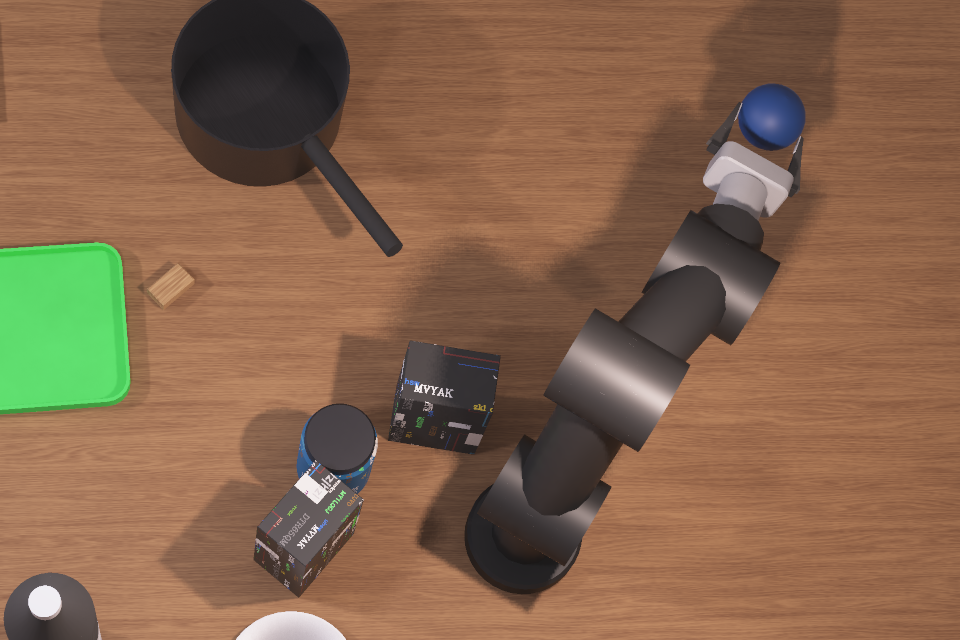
In this image, the depth of the jar at pixel (339, 444) is roughly 2.40m.
The straight-line distance between the ball at pixel (771, 117) and the box at pixel (307, 528) is 0.66m.
The photo places the pot at pixel (267, 97) at a depth of 2.65m.
In this image, the depth of the ball at pixel (771, 117) is roughly 2.42m.
Between the point at (829, 128) and the jar at pixel (339, 444), the distance is 0.75m.
In camera coordinates, the point at (469, 442) has a depth of 2.51m.
Looking through the camera, the point at (283, 518) is about 2.34m away.
